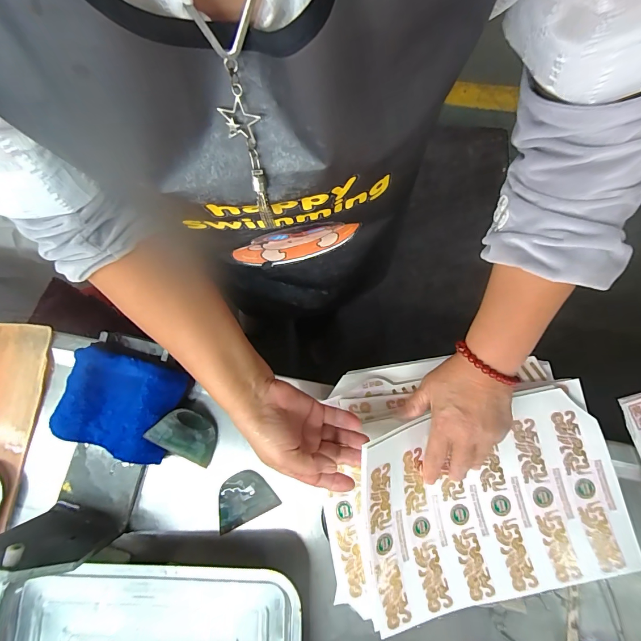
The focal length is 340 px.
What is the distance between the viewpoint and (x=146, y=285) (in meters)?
0.301

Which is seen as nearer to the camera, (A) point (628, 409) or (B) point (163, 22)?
(B) point (163, 22)

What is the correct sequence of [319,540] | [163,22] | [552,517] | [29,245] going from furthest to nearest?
[29,245] → [319,540] → [552,517] → [163,22]

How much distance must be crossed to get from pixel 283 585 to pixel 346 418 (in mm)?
194

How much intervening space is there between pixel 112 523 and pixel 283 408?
1.031 feet

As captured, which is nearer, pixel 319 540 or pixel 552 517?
pixel 552 517

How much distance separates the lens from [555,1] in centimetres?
18.0

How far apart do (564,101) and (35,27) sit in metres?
0.282

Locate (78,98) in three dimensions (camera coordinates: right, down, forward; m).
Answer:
(-0.103, -0.095, 0.147)

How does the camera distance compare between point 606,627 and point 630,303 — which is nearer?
point 606,627

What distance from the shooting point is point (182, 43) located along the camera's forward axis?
0.142 m

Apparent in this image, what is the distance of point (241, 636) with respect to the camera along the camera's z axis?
0.389m

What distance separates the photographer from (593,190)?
0.816ft

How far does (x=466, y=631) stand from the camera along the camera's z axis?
423 millimetres

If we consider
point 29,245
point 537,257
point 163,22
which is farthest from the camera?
point 29,245

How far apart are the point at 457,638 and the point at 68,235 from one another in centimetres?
60.3

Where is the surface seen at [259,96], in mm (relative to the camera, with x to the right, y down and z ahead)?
(-29, -108, 166)

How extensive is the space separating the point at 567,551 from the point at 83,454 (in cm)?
61.0

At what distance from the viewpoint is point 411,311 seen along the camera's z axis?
1.109 metres

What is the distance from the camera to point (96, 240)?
27.3cm

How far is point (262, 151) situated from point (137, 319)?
213mm

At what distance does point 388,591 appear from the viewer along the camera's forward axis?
36.6 centimetres

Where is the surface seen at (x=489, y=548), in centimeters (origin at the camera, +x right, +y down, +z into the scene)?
(19.1, 25.7, 38.9)
